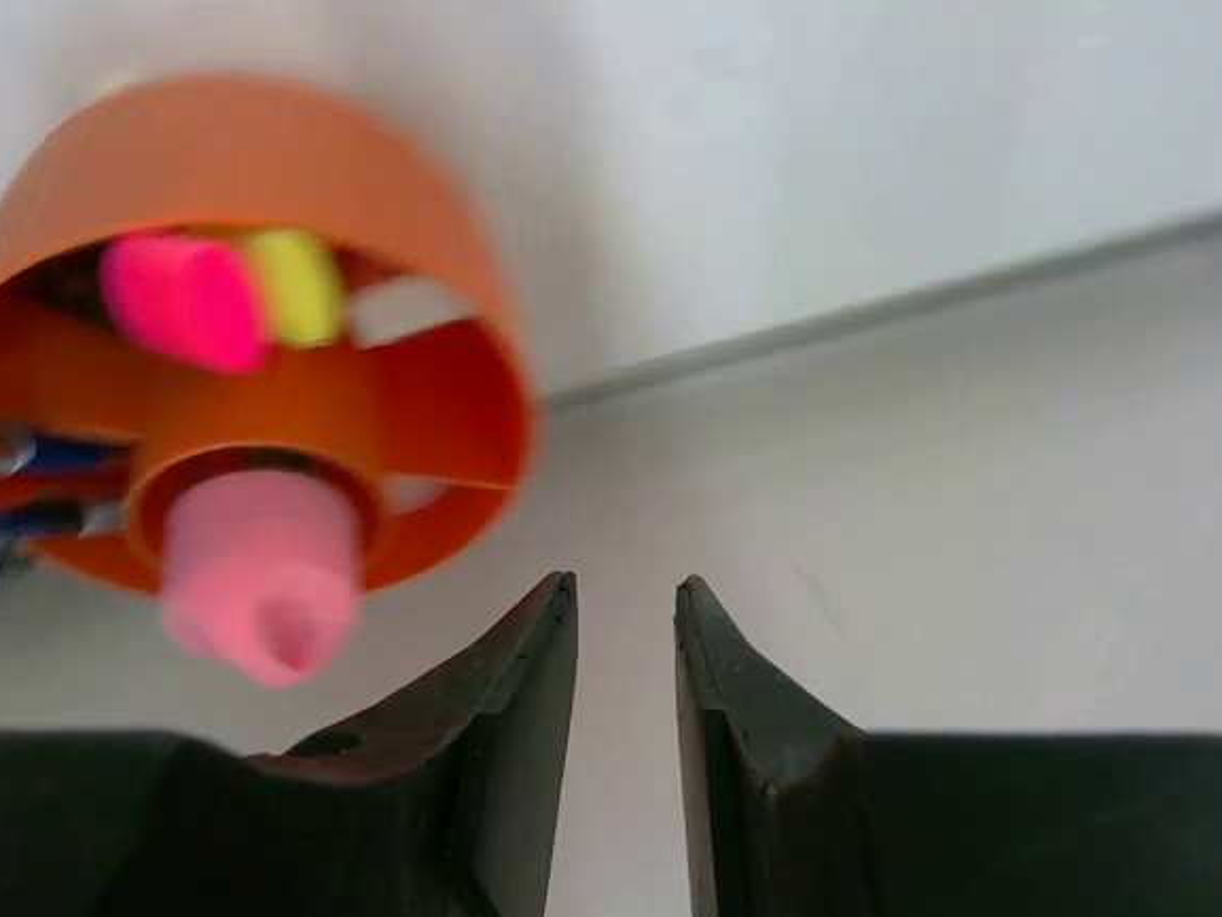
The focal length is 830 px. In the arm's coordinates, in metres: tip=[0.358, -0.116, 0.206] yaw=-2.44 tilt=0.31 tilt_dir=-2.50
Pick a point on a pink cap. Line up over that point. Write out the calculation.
Pink cap: at (263, 543)
Spot straight below the gripper: (458, 102)
Gap right in the picture ≈ -0.070 m
Gap up in the picture ≈ -0.024 m
Picture right, in the arm's axes = (cos(yaw), sin(yaw)) = (cos(-2.44), sin(-2.44)) = (-0.764, -0.645)
Picture up, in the arm's axes = (-sin(yaw), cos(yaw)) = (0.645, -0.764)
Move = gap right × picture right + gap up × picture up = -0.070 × (-0.764, -0.645) + (-0.024) × (0.645, -0.764) = (0.038, 0.063) m
Goal = tip + move = (0.358, -0.116) + (0.038, 0.063) = (0.396, -0.053) m
Distance to move = √(0.038² + 0.063²) = 0.074 m
Lined up before the move (within 0.02 m)? 0.074 ≥ 0.02, so no
